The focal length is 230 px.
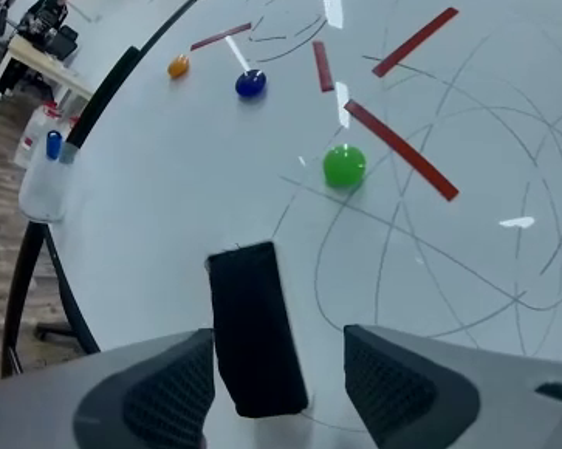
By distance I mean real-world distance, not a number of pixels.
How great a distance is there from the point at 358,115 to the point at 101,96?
1.208 feet

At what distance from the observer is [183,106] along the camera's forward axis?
22.1 cm

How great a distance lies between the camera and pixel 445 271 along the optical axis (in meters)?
0.14

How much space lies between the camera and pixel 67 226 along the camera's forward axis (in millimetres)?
267

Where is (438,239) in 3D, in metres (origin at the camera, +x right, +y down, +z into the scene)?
(0.105, 0.010, 0.138)

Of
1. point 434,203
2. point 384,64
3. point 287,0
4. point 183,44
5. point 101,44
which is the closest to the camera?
point 434,203

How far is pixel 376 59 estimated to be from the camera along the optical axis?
0.17 m

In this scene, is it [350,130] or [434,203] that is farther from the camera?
[350,130]

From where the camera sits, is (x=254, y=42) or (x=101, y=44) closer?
(x=254, y=42)

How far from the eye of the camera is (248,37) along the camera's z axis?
209 millimetres

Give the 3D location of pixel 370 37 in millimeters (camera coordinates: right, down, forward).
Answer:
(82, -168, 169)

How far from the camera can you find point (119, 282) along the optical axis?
21.7cm

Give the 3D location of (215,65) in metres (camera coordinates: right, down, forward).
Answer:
(-0.070, -0.170, 0.216)

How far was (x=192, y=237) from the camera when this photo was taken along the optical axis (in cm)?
19.4

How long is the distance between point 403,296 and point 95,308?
12.49 inches

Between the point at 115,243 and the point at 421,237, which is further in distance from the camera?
the point at 115,243

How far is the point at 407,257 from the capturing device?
0.471 feet

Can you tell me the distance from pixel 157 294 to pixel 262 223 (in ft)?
0.41

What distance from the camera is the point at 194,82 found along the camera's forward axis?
222mm

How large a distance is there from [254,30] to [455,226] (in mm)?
269

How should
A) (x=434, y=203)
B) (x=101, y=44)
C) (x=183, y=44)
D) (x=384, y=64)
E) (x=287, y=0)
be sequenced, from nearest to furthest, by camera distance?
1. (x=434, y=203)
2. (x=384, y=64)
3. (x=287, y=0)
4. (x=183, y=44)
5. (x=101, y=44)

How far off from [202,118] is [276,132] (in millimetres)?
83

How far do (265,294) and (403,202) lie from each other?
110 millimetres
